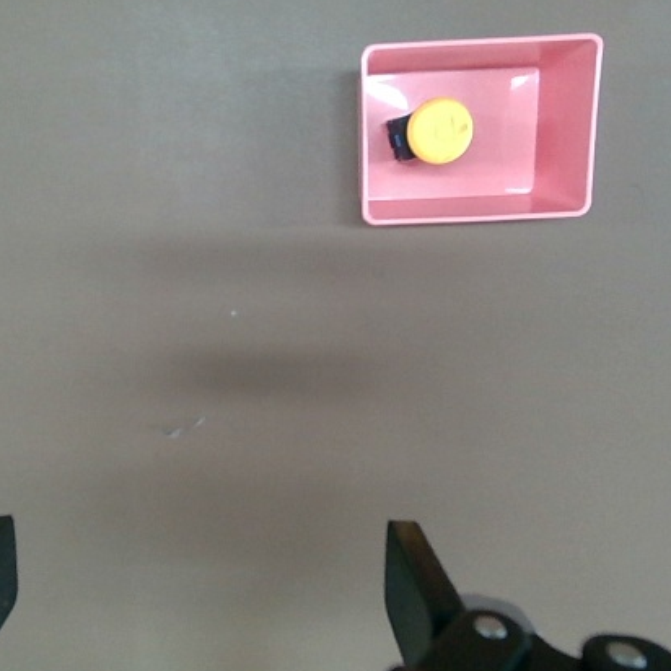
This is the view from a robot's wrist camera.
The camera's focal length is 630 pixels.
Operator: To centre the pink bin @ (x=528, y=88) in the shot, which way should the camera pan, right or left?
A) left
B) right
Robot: B
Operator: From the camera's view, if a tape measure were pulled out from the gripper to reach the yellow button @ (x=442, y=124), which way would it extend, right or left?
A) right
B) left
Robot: A
